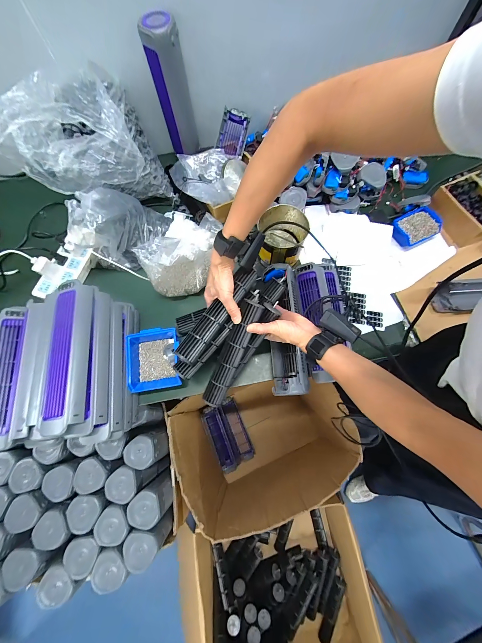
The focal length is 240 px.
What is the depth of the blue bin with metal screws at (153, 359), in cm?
56.4
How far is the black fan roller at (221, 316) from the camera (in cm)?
46.7
